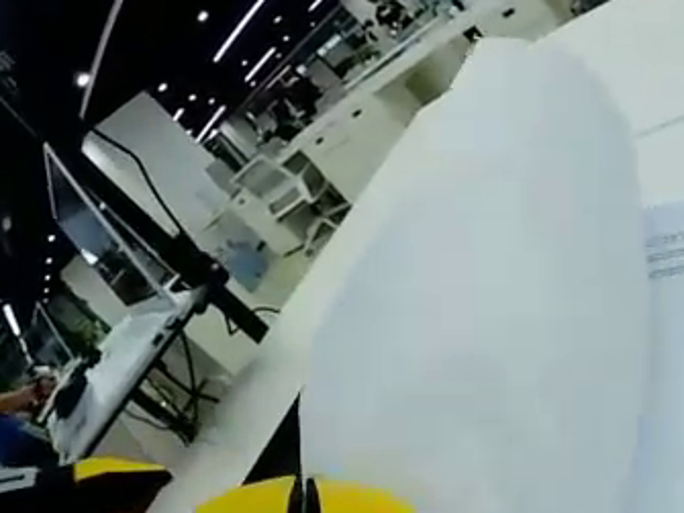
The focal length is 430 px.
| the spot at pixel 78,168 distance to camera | 16.8 inches |
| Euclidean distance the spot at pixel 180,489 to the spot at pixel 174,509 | 1.1 inches |
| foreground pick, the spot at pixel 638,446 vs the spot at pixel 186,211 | the spot at pixel 638,446 |
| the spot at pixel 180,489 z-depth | 16.1 inches |
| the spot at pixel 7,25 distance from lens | 82.2 inches |
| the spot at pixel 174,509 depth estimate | 15.0 inches |
